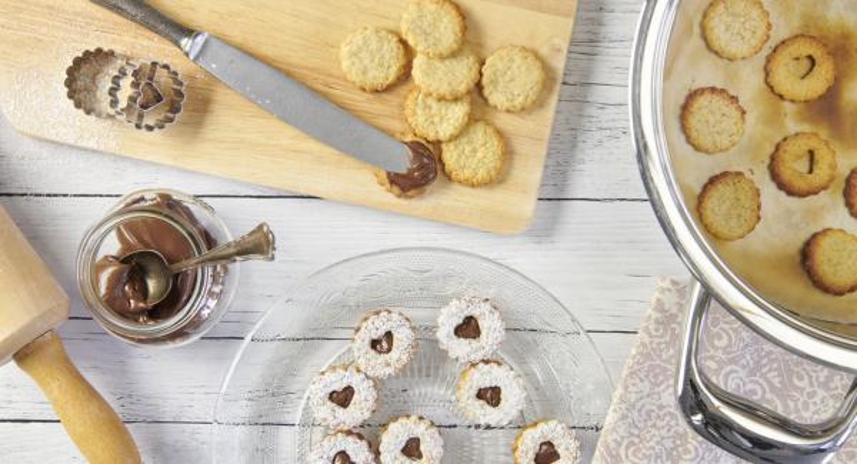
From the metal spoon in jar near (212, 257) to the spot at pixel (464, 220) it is 141mm.
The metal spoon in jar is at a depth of 760mm.
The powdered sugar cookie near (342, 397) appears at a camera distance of 794mm.
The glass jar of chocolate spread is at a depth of 780mm.
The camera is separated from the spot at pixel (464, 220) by 798mm.
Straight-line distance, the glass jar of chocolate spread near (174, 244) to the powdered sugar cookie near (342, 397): 124mm.
